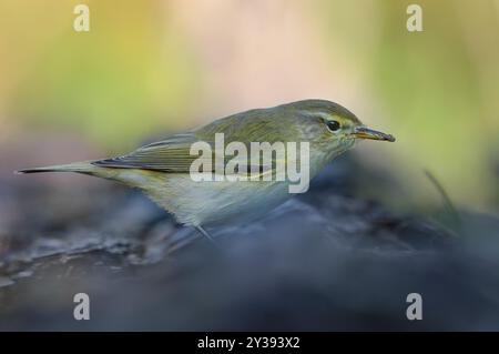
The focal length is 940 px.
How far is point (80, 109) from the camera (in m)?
0.28
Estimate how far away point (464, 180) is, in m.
0.27
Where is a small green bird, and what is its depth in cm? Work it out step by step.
Location: (223, 193)
Endpoints: (20, 170), (393, 137)
Span in pixels = √((393 - 20)² + (170 - 137)²) = 374 px
Actual span ≈ 11.3 cm
Depth = focal length × actual span / span in pixels = 940 × 11.3 / 374 = 28.4 cm
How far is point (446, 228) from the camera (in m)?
0.26
